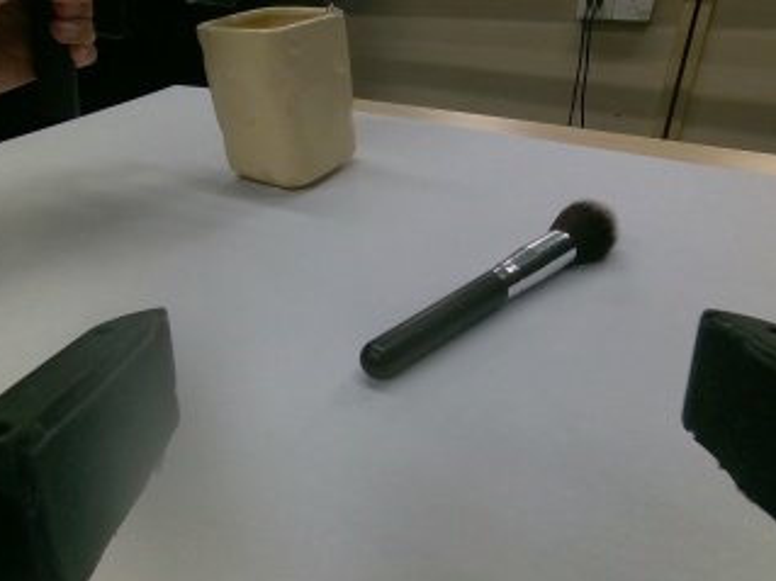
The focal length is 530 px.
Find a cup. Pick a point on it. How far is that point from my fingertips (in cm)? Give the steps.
Where the fingertips would meet: at (422, 321), depth ≈ 11.2 cm
Cup: at (276, 54), depth ≈ 32.5 cm
Ahead = object depth − fingertip depth = 32.5 − 11.2 = 21.3 cm
Right of the fingertips ≈ -7.4 cm
Down from the fingertips ≈ -15.2 cm
Distance = √(ahead² + right² + down²) = √(21.3² + (-7.4)² + (-15.2)²) = 27.2 cm
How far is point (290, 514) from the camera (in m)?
0.176
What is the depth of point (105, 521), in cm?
6.8
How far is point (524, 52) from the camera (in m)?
1.435
